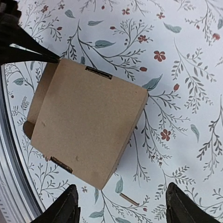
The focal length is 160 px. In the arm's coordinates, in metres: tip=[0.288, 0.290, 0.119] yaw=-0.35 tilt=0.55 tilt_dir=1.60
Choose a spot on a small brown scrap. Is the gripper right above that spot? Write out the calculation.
Small brown scrap: pixel (128, 199)
Going straight down, the gripper lands at: (139, 157)
Error right in the image ≈ -0.015 m
Error up in the image ≈ -0.063 m
Image right, in the arm's axes = (cos(yaw), sin(yaw)) = (cos(-0.35), sin(-0.35)) = (0.939, -0.343)
Image up, in the arm's axes = (-sin(yaw), cos(yaw)) = (0.343, 0.939)
Move = error right × image right + error up × image up = -0.015 × (0.939, -0.343) + (-0.063) × (0.343, 0.939) = (-0.036, -0.054) m
Target = tip + move = (0.288, 0.290) + (-0.036, -0.054) = (0.252, 0.236) m
Length of the move = √((-0.036)² + (-0.054)²) = 0.065 m
Lined up (within 0.02 m)? 0.065 ≥ 0.02, so no
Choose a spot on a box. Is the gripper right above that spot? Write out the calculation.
Box: pixel (87, 121)
Going straight down, the gripper lands at: (139, 157)
Error right in the image ≈ -0.044 m
Error up in the image ≈ 0.048 m
Image right, in the arm's axes = (cos(yaw), sin(yaw)) = (cos(-0.35), sin(-0.35)) = (0.939, -0.343)
Image up, in the arm's axes = (-sin(yaw), cos(yaw)) = (0.343, 0.939)
Move = error right × image right + error up × image up = -0.044 × (0.939, -0.343) + 0.048 × (0.343, 0.939) = (-0.025, 0.060) m
Target = tip + move = (0.288, 0.290) + (-0.025, 0.060) = (0.263, 0.350) m
Length of the move = √((-0.025)² + 0.060²) = 0.065 m
Lined up (within 0.02 m)? 0.065 ≥ 0.02, so no
